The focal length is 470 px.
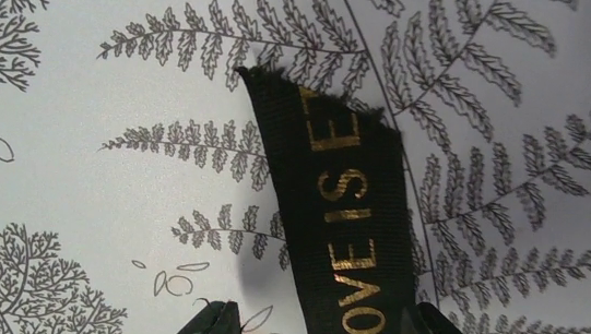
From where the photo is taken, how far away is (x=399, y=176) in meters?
0.09

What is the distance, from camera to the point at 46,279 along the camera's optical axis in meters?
0.11

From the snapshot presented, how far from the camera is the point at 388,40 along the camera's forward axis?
0.08 metres

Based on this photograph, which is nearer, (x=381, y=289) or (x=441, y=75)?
(x=441, y=75)

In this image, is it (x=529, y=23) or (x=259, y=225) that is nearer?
(x=529, y=23)

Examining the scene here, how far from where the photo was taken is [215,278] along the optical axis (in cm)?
10.4

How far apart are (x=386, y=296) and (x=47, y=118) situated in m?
0.08

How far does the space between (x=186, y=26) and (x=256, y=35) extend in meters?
0.01

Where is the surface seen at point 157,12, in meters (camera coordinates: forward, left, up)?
(0.079, 0.023, 0.026)

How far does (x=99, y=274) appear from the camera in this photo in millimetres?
106

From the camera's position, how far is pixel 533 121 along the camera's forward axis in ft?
0.27

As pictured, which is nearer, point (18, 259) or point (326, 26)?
point (326, 26)

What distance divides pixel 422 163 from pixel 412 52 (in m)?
0.02

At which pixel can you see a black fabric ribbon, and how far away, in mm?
(342, 223), 94 mm

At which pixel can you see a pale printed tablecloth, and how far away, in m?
[47,114], 0.089 m

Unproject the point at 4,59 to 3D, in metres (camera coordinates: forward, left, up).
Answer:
(0.085, 0.051, 0.019)

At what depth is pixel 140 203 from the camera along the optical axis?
0.317ft

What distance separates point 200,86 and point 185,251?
1.45 inches

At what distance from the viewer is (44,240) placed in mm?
102
